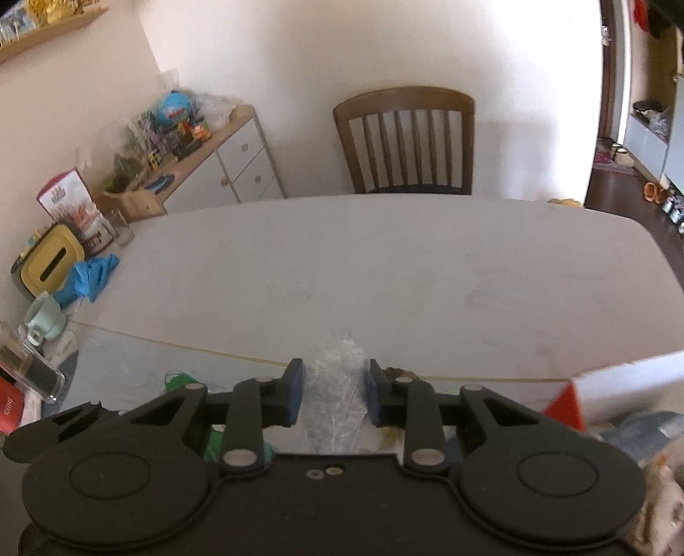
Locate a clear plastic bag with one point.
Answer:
(336, 385)

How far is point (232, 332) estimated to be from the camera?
1.205ft

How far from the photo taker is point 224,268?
1.486ft

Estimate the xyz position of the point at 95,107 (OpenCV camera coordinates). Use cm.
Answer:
(-78.5, -60.6, 68.2)

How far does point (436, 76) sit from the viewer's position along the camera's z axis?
0.811 metres

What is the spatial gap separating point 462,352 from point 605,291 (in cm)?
20.8

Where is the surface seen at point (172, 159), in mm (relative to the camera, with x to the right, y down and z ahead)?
(-522, -425, 862)

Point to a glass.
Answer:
[120,227]

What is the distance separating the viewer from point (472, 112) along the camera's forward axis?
0.784 metres

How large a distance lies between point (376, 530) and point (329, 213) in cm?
46.8

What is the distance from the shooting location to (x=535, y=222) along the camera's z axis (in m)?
0.371

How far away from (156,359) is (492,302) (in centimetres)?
41.3

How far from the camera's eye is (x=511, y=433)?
60 mm

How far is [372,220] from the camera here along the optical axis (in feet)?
1.460

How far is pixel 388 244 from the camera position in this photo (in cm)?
40.4

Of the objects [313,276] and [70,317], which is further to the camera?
[70,317]

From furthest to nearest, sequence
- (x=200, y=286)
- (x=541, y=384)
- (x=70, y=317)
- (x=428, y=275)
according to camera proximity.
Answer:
(x=70, y=317)
(x=200, y=286)
(x=428, y=275)
(x=541, y=384)

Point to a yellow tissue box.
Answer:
(51, 261)

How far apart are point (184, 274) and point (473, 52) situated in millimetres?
1011

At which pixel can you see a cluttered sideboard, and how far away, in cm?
(222,146), 87.5 cm

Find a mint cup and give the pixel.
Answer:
[43, 319]
